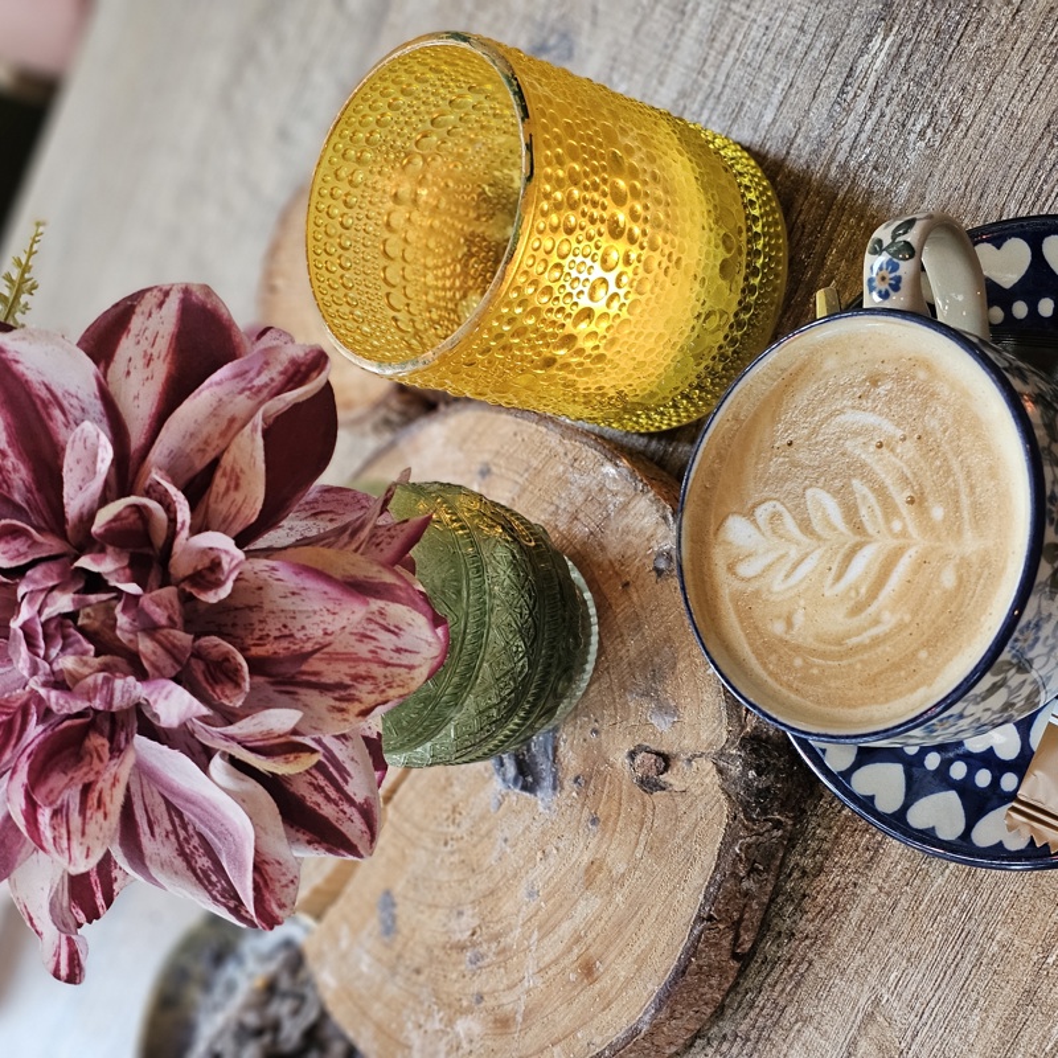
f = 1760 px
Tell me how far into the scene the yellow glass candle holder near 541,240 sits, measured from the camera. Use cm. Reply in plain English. From the lens, the yellow glass candle holder near 541,240 is about 31.6cm away.
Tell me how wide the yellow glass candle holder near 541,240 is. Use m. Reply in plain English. A gripper closing on the yellow glass candle holder near 541,240 needs an opening of about 0.065m.
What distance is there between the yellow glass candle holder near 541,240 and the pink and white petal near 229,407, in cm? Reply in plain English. Between the yellow glass candle holder near 541,240 and the pink and white petal near 229,407, the distance is 6.5cm.
